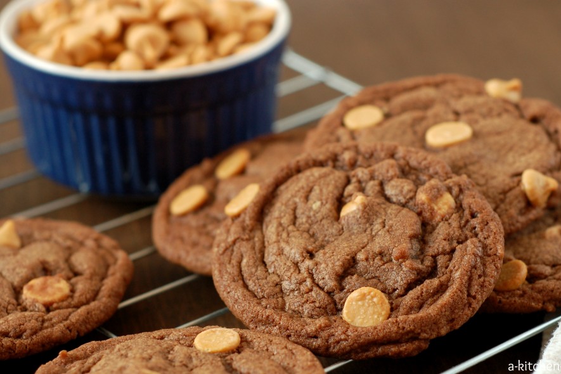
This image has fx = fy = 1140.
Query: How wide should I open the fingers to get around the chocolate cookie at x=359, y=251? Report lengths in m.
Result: around 0.073m
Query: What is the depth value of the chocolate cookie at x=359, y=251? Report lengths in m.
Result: around 0.286m
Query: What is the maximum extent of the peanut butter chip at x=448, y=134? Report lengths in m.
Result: around 0.013m
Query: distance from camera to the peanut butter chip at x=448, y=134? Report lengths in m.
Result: around 0.320m
